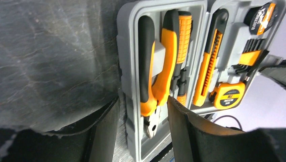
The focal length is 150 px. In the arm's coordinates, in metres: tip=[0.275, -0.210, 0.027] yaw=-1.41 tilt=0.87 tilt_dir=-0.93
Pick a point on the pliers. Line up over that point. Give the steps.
Pliers: pixel (158, 77)
Going straight down, the gripper lands at: (143, 99)
Offset right in the picture: about 0.029 m
Offset up in the picture: about 0.012 m
Picture right, in the arm's axes = (cos(yaw), sin(yaw)) = (cos(-1.41), sin(-1.41)) = (0.160, -0.987)
Picture up, in the arm's axes = (-sin(yaw), cos(yaw)) = (0.987, 0.160)
Move = offset right * picture right + offset up * picture up = 0.029 * (0.160, -0.987) + 0.012 * (0.987, 0.160) = (0.016, -0.027) m
Target = tip + move = (0.275, -0.210) + (0.016, -0.027) = (0.291, -0.237) m
Length of the move = sqrt(0.016^2 + (-0.027)^2) = 0.031 m
Already lined up (within 0.02 m)? 0.031 >= 0.02, so no
